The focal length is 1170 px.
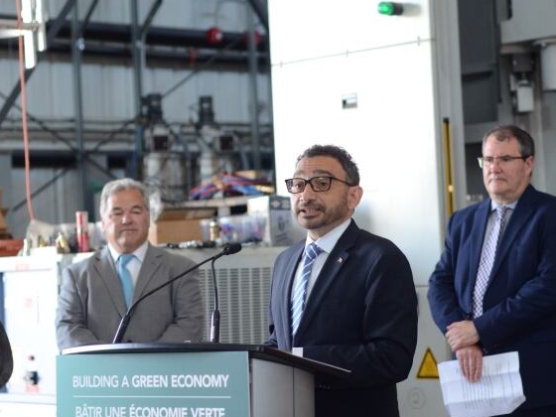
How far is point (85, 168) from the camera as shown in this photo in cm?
1338

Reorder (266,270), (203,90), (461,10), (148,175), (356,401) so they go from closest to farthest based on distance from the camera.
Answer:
(356,401), (266,270), (461,10), (148,175), (203,90)

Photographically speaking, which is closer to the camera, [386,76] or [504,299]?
[504,299]

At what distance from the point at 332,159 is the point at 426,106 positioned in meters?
2.18

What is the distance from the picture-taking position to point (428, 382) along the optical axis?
508 cm

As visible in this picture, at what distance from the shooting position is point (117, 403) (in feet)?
8.53

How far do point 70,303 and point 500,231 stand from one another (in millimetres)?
1537

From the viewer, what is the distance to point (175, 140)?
1284 centimetres

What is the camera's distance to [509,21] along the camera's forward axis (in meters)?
6.00

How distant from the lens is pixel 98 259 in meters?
4.26

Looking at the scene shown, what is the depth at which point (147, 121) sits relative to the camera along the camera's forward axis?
12.8 metres

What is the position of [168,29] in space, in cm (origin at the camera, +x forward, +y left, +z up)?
(1381, 129, 211)

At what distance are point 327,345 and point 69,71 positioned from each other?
436 inches

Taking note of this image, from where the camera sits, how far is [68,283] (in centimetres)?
420

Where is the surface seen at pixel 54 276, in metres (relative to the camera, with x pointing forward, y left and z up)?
(5.08, 0.97, -0.29)

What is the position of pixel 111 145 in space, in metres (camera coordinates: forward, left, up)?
(13.84, 1.96, 0.74)

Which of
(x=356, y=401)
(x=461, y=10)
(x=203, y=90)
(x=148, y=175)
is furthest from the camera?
(x=203, y=90)

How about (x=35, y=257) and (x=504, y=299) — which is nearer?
(x=504, y=299)

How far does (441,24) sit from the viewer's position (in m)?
5.19

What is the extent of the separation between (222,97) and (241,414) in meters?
12.6

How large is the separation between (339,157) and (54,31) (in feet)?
30.5

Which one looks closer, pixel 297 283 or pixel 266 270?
pixel 297 283

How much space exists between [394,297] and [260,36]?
39.6 feet
